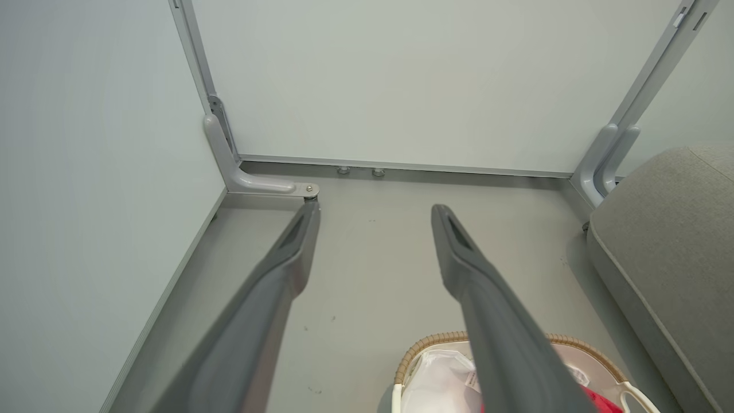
Please tell me the depth of the point at (629, 110) as seen from the camera. (Unit: cm)
67.4 centimeters
In this picture, how far from the camera is the point at (218, 34) in cm?
59.0 centimeters
Identify whichever of the point at (254, 172) and the point at (199, 101) lies farther from the camera.
the point at (254, 172)
What is the true 3D distance from the point at (279, 208) to the point at (199, 101) in cm?
31.8 centimeters
distance camera the point at (548, 359)
(Unit: cm)
6.1 centimeters
How far back from the lens is the point at (670, 32) in cm?
55.2 centimeters
